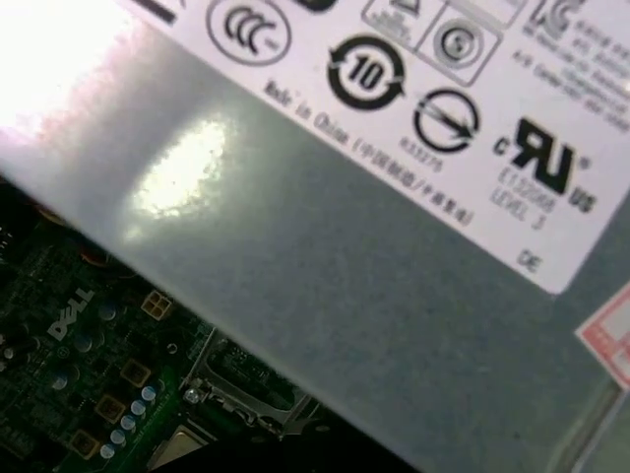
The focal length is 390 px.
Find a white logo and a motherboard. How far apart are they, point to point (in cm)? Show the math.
White logo: at (57, 330), depth ≈ 17.1 cm
Motherboard: at (119, 383), depth ≈ 17.0 cm
Difference across the image ≈ 3.7 cm
Depth difference = 17.1 − 17.0 = 0.1 cm
Total distance = √(difference across the image² + depth difference²) = √(3.7² + 0.1²) = 3.7 cm
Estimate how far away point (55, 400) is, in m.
0.17
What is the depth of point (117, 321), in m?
0.17
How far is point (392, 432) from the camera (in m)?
0.03
